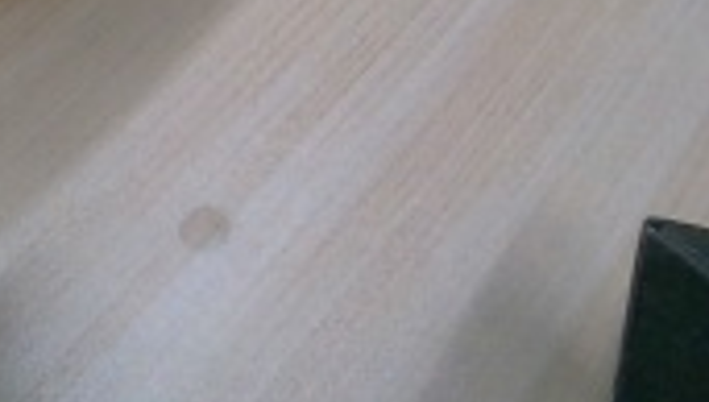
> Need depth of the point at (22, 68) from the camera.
0.121 metres
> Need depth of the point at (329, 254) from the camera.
0.115 metres
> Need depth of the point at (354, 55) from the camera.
0.131 metres
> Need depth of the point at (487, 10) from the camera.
0.139 metres
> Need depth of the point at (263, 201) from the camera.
0.117 metres
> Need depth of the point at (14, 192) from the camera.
0.112 metres
